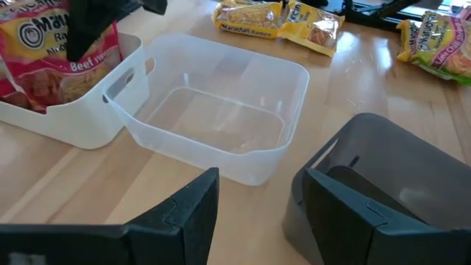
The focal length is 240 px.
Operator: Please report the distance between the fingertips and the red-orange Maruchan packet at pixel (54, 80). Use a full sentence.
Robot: The red-orange Maruchan packet at pixel (54, 80) is located 26.4 centimetres from the end effector's fingertips.
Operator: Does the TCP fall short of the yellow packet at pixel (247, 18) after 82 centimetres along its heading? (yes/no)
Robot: no
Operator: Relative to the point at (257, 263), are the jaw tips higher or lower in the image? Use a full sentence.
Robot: In the image, the jaw tips appear higher than the point at (257, 263).
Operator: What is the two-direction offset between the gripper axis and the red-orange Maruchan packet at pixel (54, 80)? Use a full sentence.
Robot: To center the red-orange Maruchan packet at pixel (54, 80) on the tool axis, the gripper moves 20.8 centimetres to the left and 2.4 centimetres up.
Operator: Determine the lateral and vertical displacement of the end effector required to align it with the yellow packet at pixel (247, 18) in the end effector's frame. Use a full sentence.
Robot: In the tool frame, pointing the fingers straight at the yellow packet at pixel (247, 18) calls for a shift of 0.8 centimetres to the right and 11.1 centimetres up.
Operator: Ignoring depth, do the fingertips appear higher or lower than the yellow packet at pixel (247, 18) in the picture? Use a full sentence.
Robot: In the picture, the fingertips appear lower than the yellow packet at pixel (247, 18).
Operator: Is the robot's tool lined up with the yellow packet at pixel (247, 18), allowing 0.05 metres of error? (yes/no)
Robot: no
